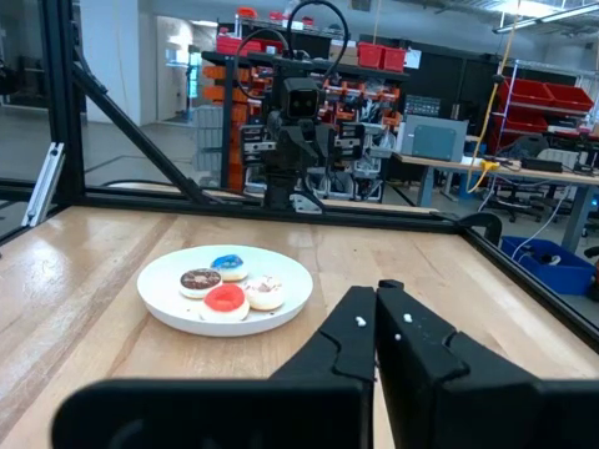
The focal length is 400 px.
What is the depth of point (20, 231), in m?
0.587
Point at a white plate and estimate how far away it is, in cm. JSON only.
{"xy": [175, 309], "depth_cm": 41.4}
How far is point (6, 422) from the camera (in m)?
0.276
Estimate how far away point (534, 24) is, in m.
4.747
